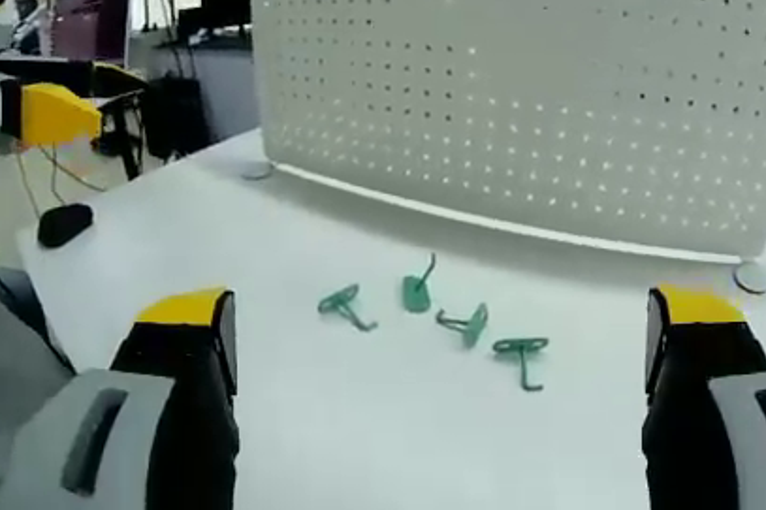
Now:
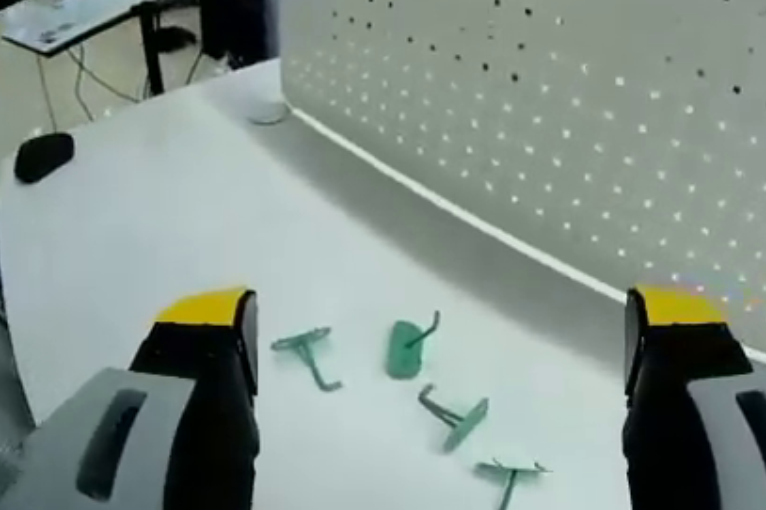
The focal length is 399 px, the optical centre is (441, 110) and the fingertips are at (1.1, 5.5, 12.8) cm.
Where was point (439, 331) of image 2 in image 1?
[436, 269]
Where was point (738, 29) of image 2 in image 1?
[616, 31]
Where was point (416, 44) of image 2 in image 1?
[376, 89]
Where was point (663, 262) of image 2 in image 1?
[607, 203]
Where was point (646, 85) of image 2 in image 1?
[561, 84]
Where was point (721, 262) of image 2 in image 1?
[650, 189]
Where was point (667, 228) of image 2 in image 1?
[601, 176]
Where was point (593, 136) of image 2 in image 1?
[533, 124]
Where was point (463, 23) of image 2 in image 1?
[409, 67]
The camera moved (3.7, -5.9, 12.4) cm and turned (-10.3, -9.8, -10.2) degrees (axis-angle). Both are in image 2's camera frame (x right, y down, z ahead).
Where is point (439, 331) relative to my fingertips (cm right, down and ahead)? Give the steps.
In image 1: (436, 269)
Lens distortion: too large to triangulate
Depth ≈ 25.7 cm
Right of the camera ≈ -0.1 cm
Down from the camera ≈ 16.0 cm
From the fingertips = (right, down, depth) - fingertips = (-0.1, 16.0, 25.7) - (1.1, 5.5, 12.8) = (-1.2, 10.5, 12.9) cm
Would closing now pinch that exact spot? no
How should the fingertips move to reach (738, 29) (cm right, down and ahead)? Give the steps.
In image 1: (616, 31)
Lens distortion: too large to triangulate
Depth ≈ 18.6 cm
Right of the camera ≈ 17.8 cm
Down from the camera ≈ -4.8 cm
From the fingertips = (right, down, depth) - fingertips = (17.8, -4.8, 18.6) - (1.1, 5.5, 12.8) = (16.7, -10.3, 5.8) cm
Would closing now pinch that exact spot? no
